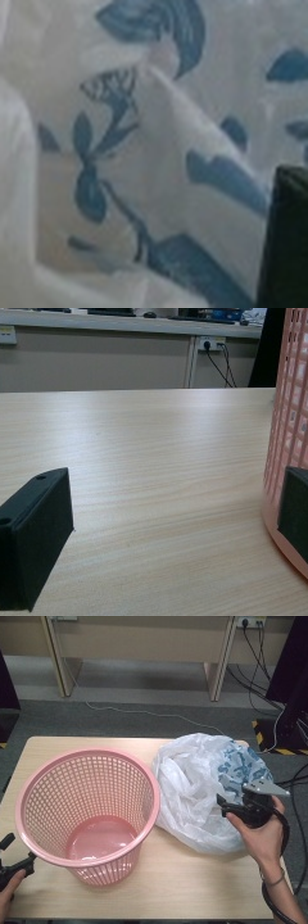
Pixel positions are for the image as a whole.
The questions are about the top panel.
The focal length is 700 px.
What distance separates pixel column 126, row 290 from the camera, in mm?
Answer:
Its depth is about 153 millimetres.
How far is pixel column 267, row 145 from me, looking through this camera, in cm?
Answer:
Roughly 18.4 centimetres.
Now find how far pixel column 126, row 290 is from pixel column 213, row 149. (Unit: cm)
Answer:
That's roughly 4.1 centimetres.
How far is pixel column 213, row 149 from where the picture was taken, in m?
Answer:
I'd say 0.173 metres.
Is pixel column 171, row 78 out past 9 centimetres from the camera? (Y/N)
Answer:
Y
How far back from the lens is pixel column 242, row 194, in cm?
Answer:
Looks like 16.7 centimetres.
